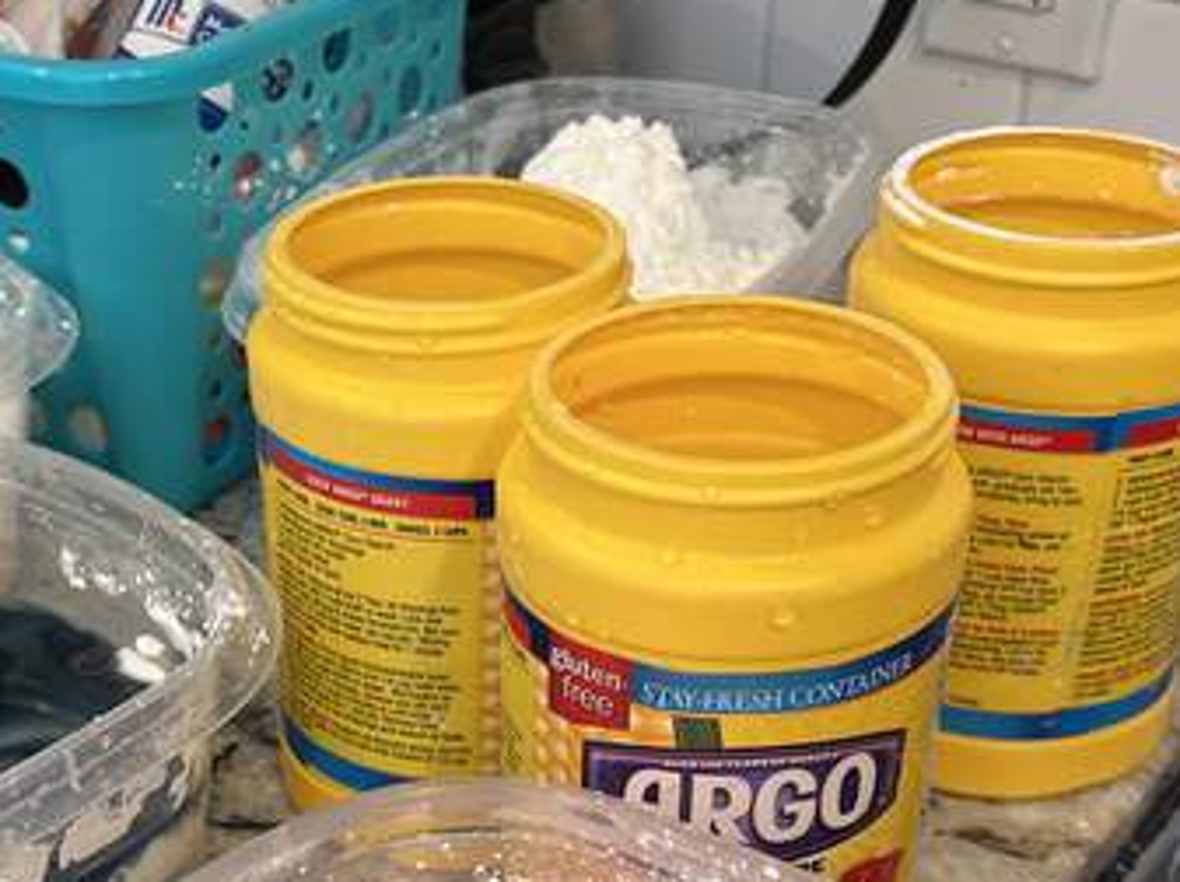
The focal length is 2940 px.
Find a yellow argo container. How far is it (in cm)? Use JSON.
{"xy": [1069, 425], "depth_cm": 77.0}
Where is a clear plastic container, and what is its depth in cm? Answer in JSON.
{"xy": [674, 103], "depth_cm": 99.1}
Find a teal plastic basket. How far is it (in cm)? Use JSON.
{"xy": [78, 155], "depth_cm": 87.1}
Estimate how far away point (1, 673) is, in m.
0.78
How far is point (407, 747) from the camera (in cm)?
79.6
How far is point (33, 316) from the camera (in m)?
0.88
